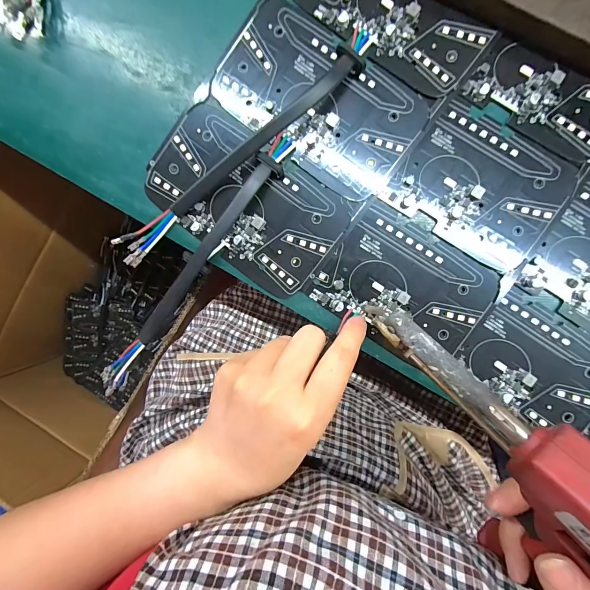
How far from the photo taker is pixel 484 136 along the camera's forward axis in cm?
20.3

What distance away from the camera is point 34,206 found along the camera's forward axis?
55.9cm

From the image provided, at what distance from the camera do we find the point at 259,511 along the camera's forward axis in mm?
172

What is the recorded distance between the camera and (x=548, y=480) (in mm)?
127

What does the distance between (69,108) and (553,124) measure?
31.8 centimetres

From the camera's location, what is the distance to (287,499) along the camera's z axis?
183 mm

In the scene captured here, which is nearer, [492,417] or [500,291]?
[492,417]

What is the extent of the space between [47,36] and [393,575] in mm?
384

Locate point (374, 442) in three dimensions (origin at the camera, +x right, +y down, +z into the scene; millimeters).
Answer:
(68, 127, 277)

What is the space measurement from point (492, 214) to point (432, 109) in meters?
0.077

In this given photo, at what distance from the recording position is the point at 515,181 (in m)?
0.202

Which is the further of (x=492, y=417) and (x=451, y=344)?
(x=451, y=344)

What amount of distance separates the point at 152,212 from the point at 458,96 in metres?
0.213

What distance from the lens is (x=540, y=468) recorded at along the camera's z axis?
12.9 centimetres

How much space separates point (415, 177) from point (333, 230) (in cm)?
6.2

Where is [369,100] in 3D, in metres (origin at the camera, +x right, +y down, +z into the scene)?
(0.047, -0.124, 0.206)

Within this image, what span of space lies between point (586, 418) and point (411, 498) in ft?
0.448

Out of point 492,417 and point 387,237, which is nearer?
point 492,417

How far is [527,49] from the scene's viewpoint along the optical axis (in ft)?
0.652

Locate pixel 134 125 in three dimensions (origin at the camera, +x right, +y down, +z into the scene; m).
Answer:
(-0.110, -0.116, 0.221)

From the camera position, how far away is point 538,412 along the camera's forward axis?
209 mm
